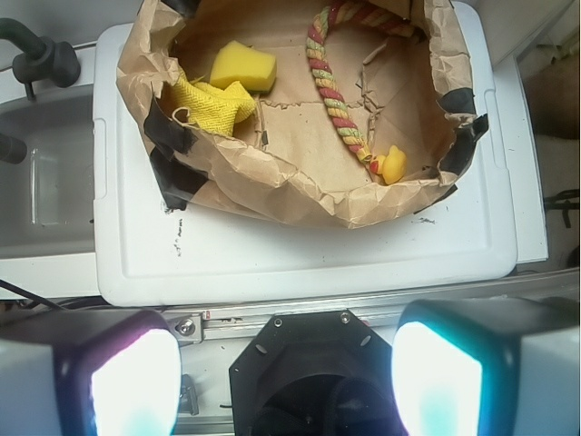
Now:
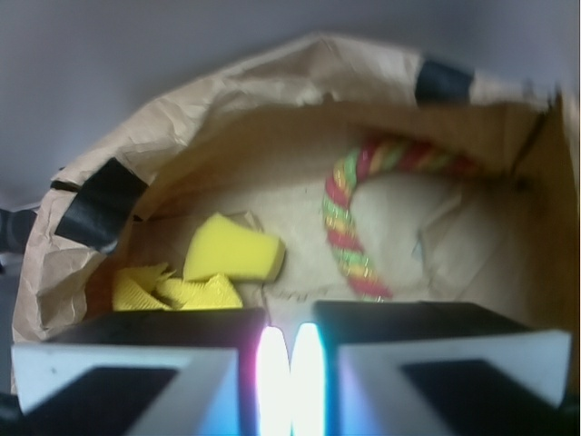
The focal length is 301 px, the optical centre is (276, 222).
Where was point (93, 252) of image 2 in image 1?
[180, 18]
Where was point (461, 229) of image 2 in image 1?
[386, 70]
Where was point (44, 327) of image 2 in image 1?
[151, 52]
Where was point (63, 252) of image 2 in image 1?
[164, 12]
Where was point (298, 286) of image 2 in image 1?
[282, 99]
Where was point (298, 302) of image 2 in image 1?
[281, 109]
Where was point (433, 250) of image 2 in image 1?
[368, 83]
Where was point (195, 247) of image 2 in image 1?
[218, 59]
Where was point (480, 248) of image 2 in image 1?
[396, 82]
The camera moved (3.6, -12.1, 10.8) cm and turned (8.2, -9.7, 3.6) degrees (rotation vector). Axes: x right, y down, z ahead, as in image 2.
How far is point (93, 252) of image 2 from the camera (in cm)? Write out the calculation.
Match in image 1: (180, 18)
Lens distortion: too large to triangulate
Depth by eye ≈ 12.0 cm
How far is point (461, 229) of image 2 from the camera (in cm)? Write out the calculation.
Match in image 1: (386, 70)
Lens distortion: too large to triangulate
Depth by eye ≈ 17.8 cm
